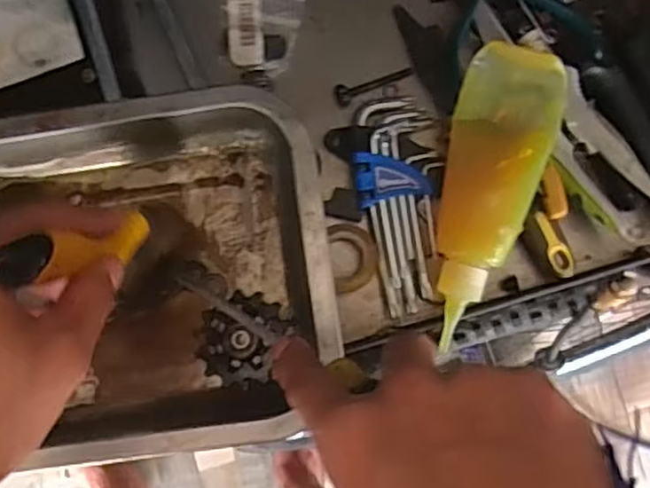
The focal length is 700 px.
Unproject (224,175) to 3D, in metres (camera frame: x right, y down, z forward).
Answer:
(-0.059, -0.040, 0.410)

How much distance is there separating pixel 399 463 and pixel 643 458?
1.328m

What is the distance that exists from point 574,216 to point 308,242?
0.198 m

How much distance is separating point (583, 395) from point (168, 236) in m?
1.140

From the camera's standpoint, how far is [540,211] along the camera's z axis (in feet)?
1.379

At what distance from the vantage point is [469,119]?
416 millimetres

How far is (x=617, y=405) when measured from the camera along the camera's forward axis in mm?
1336

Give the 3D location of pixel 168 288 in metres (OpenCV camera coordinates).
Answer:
(-0.092, 0.026, 0.410)

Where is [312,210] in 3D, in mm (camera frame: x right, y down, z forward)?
(-7, -18, 367)

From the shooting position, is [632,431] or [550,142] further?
[632,431]

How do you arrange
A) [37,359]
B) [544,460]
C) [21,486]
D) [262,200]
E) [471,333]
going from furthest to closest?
[21,486], [471,333], [262,200], [37,359], [544,460]

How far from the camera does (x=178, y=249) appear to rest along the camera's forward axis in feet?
1.337

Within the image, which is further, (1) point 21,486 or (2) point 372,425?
(1) point 21,486

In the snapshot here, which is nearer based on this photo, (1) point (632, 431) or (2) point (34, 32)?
(2) point (34, 32)

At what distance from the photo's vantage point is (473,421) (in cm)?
21.5

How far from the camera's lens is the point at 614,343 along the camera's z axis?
1.125 metres

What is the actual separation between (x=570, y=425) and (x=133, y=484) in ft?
3.563

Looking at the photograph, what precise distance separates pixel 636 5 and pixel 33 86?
38.8 cm

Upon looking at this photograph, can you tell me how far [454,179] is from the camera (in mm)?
416

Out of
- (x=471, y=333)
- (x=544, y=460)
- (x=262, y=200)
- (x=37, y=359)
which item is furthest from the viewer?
(x=471, y=333)

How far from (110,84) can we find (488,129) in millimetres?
227

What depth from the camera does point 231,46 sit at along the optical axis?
42.5 centimetres

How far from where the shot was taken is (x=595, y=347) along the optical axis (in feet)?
3.793
